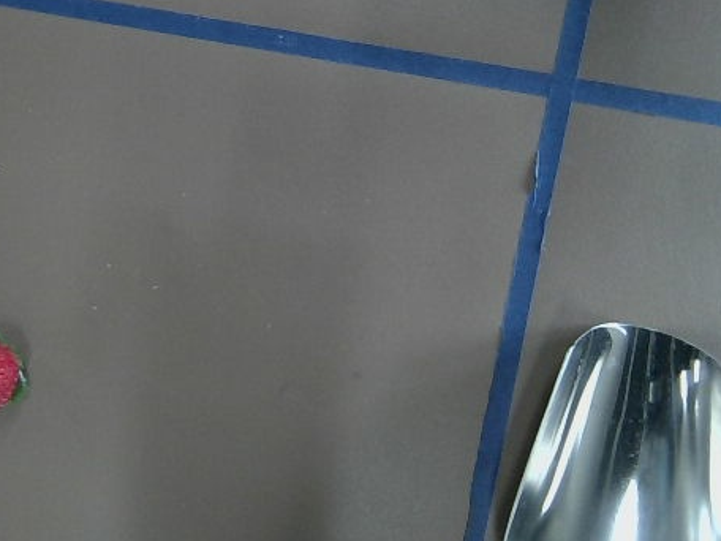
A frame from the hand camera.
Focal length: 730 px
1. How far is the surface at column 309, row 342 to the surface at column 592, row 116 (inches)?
Somewhere around 6.1in.
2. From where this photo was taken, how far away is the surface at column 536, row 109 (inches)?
Around 12.4in.
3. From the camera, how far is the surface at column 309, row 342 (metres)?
Close to 0.322m.
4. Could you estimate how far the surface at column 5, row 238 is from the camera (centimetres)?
Maybe 32.4cm.
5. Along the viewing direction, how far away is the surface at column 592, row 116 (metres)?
Estimated at 0.316m.
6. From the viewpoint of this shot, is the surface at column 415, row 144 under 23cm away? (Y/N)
N
